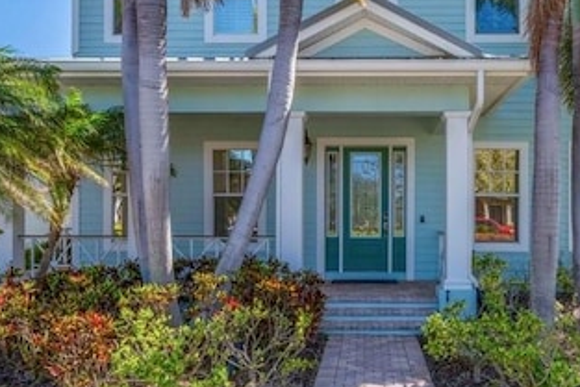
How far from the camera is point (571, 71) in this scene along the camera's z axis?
31.9 feet

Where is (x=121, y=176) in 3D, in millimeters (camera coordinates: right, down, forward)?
(-3200, -303, 12241)

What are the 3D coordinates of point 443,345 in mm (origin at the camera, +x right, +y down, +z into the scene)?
(1625, 1604, 6211)

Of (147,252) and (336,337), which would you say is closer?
(147,252)

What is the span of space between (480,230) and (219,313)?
24.0ft

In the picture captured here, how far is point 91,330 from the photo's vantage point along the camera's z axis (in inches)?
229

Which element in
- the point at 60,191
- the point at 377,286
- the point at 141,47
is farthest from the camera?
the point at 377,286

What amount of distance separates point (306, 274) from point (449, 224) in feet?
7.54

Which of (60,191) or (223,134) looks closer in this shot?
(60,191)

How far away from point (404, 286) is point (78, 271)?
5.62 metres

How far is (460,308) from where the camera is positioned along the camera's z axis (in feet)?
22.6

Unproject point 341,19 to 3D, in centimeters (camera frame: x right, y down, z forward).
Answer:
(88, -285, 1008)

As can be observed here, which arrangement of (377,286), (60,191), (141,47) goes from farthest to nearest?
(377,286) > (60,191) > (141,47)

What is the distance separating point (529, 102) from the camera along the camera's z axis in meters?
11.9

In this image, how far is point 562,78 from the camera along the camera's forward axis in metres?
10.1

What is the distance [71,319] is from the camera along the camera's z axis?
5974 millimetres

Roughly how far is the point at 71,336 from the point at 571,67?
27.6 ft

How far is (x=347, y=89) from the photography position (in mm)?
9416

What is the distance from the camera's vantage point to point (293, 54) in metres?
8.14

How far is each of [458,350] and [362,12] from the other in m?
6.04

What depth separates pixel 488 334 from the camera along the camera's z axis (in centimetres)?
597

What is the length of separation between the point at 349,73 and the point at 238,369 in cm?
471

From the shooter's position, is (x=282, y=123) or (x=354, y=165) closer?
(x=282, y=123)
